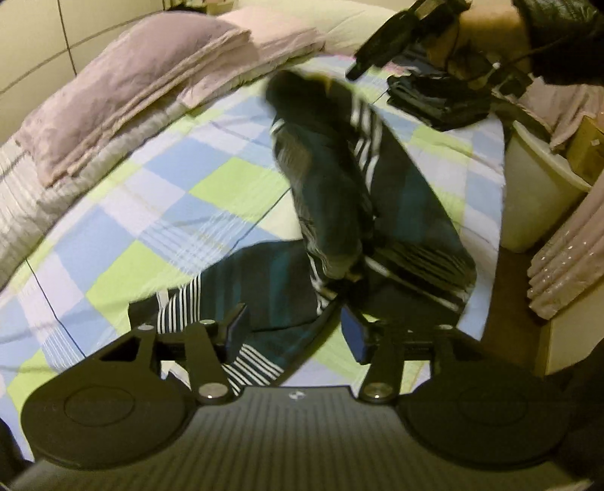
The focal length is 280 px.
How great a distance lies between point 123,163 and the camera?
56.4 centimetres

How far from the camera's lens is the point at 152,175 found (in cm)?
53.7

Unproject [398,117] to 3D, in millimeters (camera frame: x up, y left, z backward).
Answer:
(375, -273, -708)

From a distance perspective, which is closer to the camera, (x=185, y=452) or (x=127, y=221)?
(x=185, y=452)

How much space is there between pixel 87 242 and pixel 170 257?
20.5 centimetres

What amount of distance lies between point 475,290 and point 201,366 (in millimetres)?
462

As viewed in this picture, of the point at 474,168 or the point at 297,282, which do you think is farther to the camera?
the point at 474,168

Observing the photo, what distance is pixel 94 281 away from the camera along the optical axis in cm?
39.0

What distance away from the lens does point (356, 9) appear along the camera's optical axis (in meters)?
0.923

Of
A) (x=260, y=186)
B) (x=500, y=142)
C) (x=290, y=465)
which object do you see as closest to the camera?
(x=290, y=465)

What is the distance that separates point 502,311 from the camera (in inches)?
36.44

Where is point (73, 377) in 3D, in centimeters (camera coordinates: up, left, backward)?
(-3.5, 6.3, -5.4)

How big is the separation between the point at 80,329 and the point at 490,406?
0.501m

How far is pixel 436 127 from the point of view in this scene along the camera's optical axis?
0.691 metres

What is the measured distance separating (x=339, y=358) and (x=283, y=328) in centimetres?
8.4

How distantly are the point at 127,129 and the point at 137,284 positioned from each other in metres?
0.425

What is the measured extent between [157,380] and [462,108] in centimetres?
93.1

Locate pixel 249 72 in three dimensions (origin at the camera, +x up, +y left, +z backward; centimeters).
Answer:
(58.8, 17.1, -79.7)

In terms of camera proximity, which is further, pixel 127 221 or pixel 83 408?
pixel 127 221

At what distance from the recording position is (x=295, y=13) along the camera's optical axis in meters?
0.962

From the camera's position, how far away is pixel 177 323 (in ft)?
1.181

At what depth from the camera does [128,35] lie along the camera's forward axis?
0.552 metres

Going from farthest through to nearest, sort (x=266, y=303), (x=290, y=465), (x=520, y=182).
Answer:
1. (x=520, y=182)
2. (x=266, y=303)
3. (x=290, y=465)
